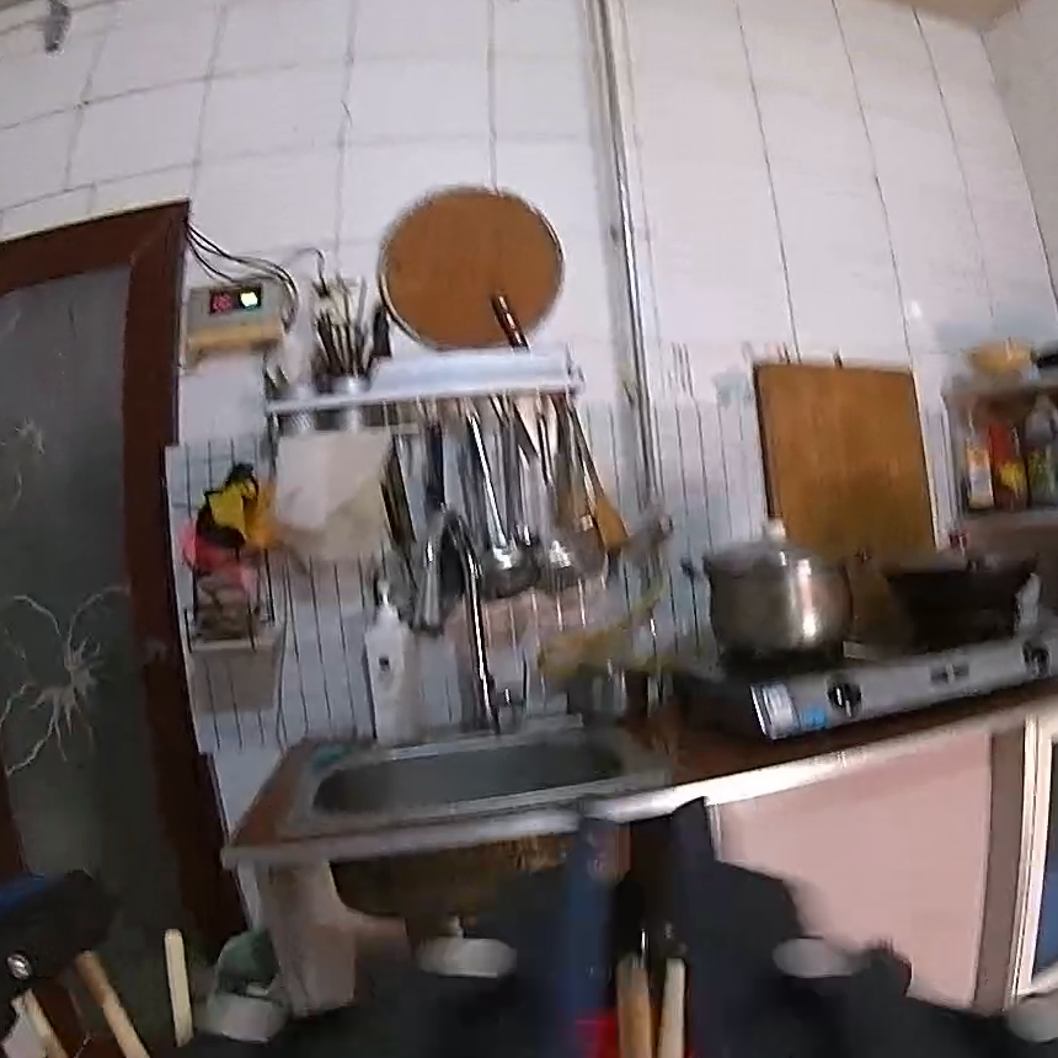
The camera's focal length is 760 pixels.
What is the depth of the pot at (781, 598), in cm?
125.4
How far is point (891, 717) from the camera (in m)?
1.13
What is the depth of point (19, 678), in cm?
118.1
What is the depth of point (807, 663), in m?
1.19
